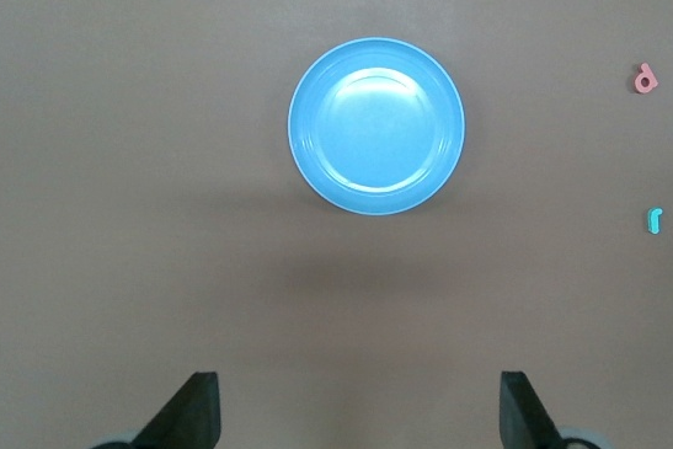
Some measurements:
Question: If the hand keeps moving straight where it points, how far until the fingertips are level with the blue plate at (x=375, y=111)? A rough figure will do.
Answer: 39 centimeters.

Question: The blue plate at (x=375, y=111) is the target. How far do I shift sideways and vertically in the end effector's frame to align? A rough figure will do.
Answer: Left 1 centimeter; up 13 centimeters.

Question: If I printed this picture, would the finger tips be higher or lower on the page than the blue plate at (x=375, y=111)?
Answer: The finger tips are lower in the picture.

